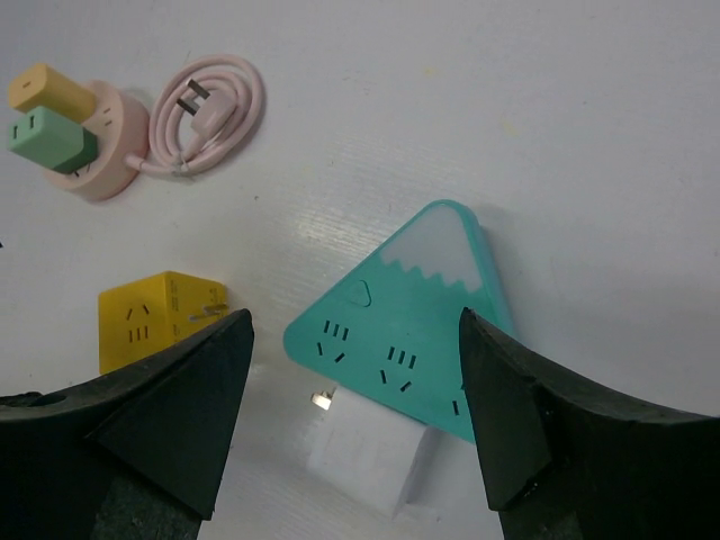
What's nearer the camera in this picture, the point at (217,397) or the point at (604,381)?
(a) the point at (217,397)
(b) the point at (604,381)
(a)
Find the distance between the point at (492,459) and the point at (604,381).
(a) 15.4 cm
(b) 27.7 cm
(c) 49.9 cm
(a)
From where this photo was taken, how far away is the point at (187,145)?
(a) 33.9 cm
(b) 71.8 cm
(a)
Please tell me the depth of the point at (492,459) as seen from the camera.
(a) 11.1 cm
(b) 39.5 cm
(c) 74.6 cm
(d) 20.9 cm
(a)
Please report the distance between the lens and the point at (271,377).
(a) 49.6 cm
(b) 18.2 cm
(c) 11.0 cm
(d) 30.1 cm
(d)
